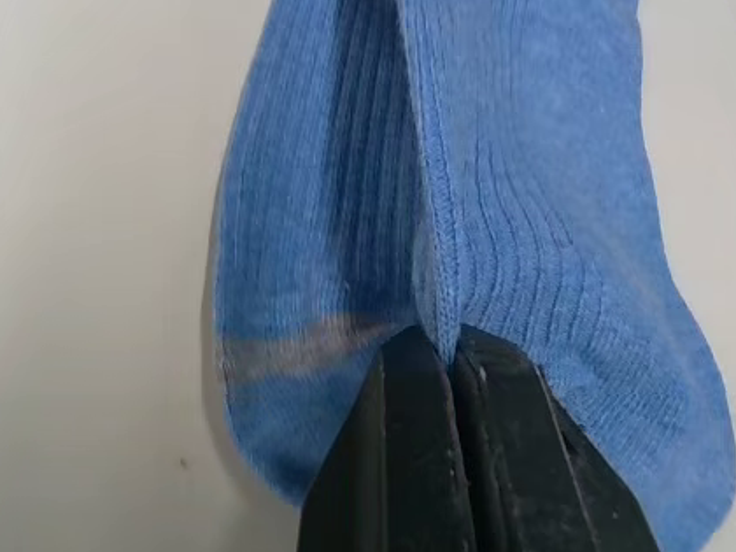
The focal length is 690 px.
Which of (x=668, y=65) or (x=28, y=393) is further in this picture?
(x=668, y=65)

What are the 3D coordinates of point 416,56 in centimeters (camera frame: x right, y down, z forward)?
(0.8, -3.7, 11.7)

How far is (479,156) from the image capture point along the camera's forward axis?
0.121 m

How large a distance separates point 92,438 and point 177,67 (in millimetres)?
75

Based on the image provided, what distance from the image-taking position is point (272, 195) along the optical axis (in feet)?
0.408

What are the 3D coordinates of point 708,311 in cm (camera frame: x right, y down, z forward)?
(7.3, 0.7, 14.7)

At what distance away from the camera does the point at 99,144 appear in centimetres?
13.3

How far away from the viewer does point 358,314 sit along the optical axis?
0.115m

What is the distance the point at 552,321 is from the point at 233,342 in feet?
0.172

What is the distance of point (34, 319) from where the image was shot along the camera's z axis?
119mm

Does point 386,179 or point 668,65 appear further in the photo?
point 668,65

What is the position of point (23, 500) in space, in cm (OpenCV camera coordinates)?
(-5.4, 3.5, 10.8)

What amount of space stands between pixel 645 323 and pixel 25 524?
10.7 cm

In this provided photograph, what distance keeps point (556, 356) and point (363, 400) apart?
46 mm

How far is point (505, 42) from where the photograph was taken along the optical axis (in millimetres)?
142

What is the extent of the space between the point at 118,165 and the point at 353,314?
5.5 centimetres

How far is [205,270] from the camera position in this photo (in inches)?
4.94

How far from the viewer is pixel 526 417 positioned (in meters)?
0.069

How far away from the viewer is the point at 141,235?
12.7 cm

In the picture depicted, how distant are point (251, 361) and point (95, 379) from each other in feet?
0.088

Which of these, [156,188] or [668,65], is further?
[668,65]
